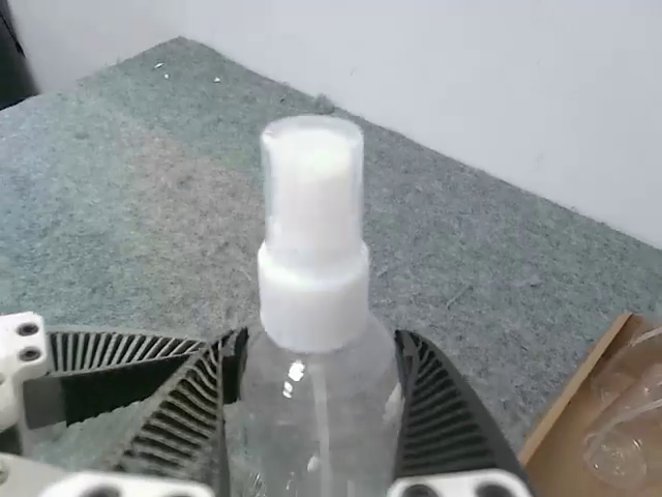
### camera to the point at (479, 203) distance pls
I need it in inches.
17.3 in

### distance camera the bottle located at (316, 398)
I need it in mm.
112 mm

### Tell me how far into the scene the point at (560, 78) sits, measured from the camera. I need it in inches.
15.4 in

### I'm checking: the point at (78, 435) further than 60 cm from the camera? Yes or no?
no

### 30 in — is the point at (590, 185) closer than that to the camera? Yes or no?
yes

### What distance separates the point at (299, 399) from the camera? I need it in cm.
11.2 cm

